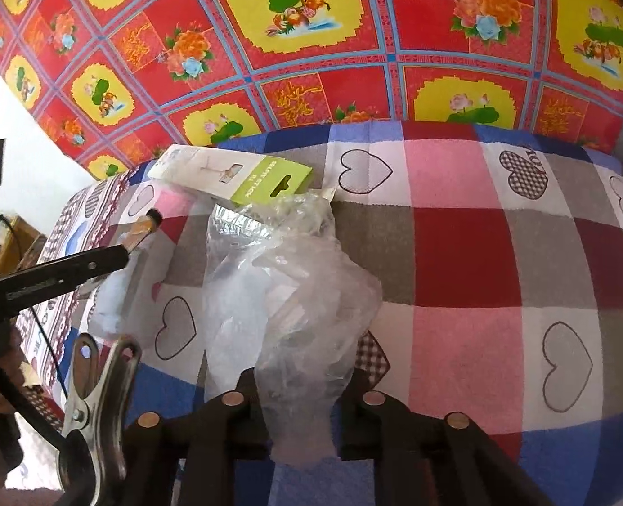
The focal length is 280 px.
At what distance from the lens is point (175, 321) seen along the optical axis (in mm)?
210

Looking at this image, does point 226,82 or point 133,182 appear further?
point 133,182

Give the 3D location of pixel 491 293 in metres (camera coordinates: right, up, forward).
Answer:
(0.116, -0.023, 0.149)

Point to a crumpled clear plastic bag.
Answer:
(288, 297)

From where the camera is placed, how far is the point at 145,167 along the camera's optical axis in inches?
14.73

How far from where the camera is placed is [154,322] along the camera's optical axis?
21.7 centimetres

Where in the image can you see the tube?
[144,231]

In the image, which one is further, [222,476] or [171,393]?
[171,393]

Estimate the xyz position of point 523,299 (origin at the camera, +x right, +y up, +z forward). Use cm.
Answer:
(13.8, -2.7, 13.9)

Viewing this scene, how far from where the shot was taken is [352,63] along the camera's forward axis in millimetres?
217

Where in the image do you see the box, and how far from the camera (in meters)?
[238,175], 0.216 meters

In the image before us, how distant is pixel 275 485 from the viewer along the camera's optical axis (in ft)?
0.405

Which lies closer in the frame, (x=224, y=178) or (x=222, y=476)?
(x=222, y=476)

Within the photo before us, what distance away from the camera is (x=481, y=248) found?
0.166 m

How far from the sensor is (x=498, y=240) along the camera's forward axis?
16.4 centimetres

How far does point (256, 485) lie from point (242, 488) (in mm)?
11

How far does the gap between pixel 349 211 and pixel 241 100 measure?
0.629 feet

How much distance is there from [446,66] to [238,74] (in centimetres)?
20.8

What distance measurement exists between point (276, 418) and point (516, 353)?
0.466ft

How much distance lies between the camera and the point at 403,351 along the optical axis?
5.91 inches
